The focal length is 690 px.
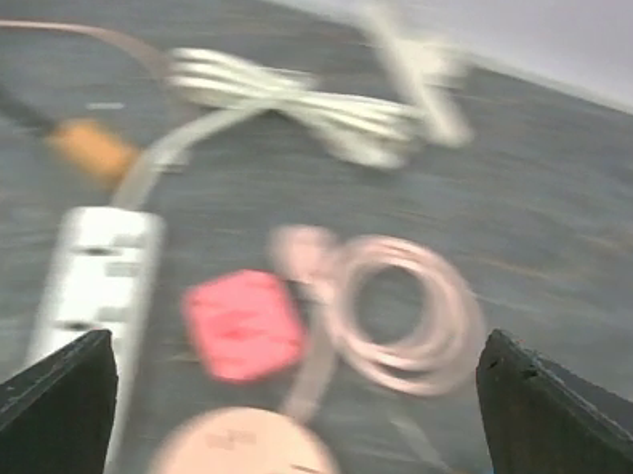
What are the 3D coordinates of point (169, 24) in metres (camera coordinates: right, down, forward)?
(-0.118, -0.169, 0.556)

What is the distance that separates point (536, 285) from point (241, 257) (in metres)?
0.209

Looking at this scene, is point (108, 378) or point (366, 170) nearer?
point (108, 378)

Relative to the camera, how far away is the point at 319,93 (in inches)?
19.96

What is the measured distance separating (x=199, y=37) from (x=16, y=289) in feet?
0.806

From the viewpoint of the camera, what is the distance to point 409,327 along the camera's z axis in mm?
461

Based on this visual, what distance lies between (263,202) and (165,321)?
111 millimetres

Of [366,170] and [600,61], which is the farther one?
[600,61]

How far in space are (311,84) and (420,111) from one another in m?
0.087

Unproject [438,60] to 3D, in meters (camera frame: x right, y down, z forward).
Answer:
(0.097, -0.141, 0.561)

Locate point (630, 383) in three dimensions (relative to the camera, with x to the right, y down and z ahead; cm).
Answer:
(21.2, 10.0, 46.7)

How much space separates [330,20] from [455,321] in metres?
0.279

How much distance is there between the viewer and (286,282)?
18.20 inches

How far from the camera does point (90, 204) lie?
0.469 meters

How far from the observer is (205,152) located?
1.649 feet

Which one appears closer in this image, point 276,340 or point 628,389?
point 276,340

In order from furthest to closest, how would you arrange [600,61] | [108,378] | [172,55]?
[600,61] → [172,55] → [108,378]

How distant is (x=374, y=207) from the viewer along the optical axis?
50.3 centimetres

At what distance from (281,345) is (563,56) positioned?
0.349m

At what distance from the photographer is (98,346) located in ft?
0.440

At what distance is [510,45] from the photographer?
585mm

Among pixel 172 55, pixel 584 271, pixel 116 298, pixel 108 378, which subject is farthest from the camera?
pixel 172 55

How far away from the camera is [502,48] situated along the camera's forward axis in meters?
0.586
